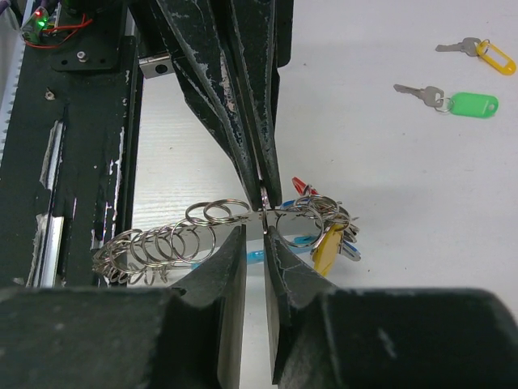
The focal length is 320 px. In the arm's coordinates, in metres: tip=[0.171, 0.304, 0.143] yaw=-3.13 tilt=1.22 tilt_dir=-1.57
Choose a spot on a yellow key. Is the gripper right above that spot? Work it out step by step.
Yellow key: pixel (488, 52)
Going straight down, the gripper lands at: (252, 264)
Offset right in the image ≈ 0.261 m
Offset up in the image ≈ 0.229 m
Image right, in the arm's axes = (cos(yaw), sin(yaw)) = (cos(-3.13), sin(-3.13)) = (-1.000, -0.012)
Image up, in the arm's axes = (-sin(yaw), cos(yaw)) = (0.012, -1.000)
Move = offset right × image right + offset up × image up = 0.261 × (-1.000, -0.012) + 0.229 × (0.012, -1.000) = (-0.258, -0.232) m
Target = tip + move = (0.171, 0.304) + (-0.258, -0.232) = (-0.087, 0.072) m
Distance to move = √((-0.258)² + (-0.232)²) = 0.347 m
Lined up (within 0.02 m)? 0.347 ≥ 0.02, so no
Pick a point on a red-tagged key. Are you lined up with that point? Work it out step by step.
Red-tagged key: pixel (299, 184)
Going straight down, the gripper lands at: (252, 264)
Offset right in the image ≈ 0.043 m
Offset up in the image ≈ 0.072 m
Image right, in the arm's axes = (cos(yaw), sin(yaw)) = (cos(-3.13), sin(-3.13)) = (-1.000, -0.012)
Image up, in the arm's axes = (-sin(yaw), cos(yaw)) = (0.012, -1.000)
Move = offset right × image right + offset up × image up = 0.043 × (-1.000, -0.012) + 0.072 × (0.012, -1.000) = (-0.042, -0.073) m
Target = tip + move = (0.171, 0.304) + (-0.042, -0.073) = (0.129, 0.231) m
Distance to move = √((-0.042)² + (-0.073)²) = 0.084 m
Lined up (within 0.02 m)? 0.084 ≥ 0.02, so no
